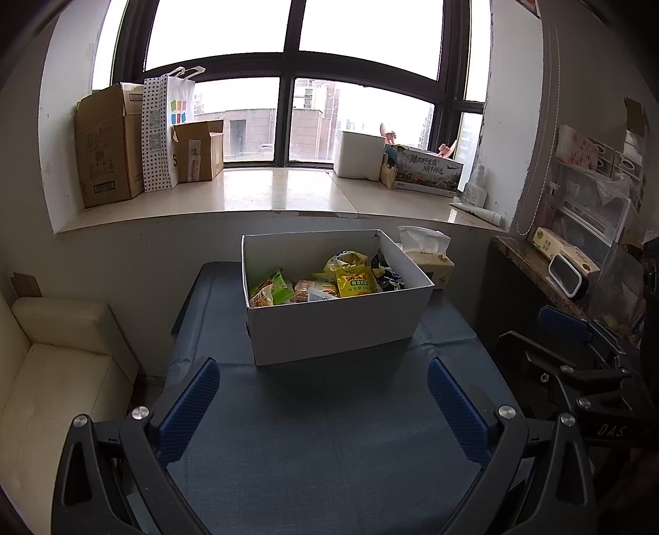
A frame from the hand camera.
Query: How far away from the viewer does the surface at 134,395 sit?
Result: roughly 748 mm
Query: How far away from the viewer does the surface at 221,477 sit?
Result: roughly 220 mm
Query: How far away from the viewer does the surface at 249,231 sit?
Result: roughly 557 mm
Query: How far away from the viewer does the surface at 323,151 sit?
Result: roughly 1001 mm
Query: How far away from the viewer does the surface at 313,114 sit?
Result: roughly 888 mm
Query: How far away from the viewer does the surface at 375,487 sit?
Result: roughly 231 mm
